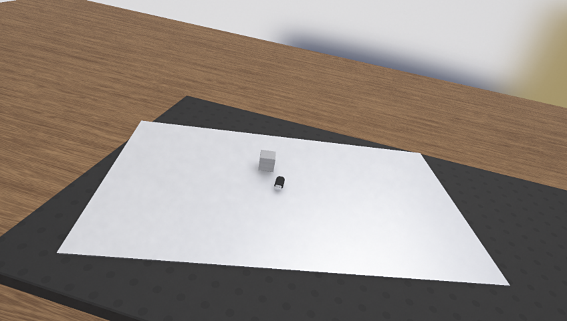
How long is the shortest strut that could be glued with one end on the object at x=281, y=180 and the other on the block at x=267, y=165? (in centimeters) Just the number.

2.4

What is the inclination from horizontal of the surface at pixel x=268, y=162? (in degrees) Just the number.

90

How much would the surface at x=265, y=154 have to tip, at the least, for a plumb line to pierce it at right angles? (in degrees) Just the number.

1

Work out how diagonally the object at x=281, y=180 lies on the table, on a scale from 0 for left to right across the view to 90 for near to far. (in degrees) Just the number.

81

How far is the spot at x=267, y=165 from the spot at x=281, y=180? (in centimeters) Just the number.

4.8

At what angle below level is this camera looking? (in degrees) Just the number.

32

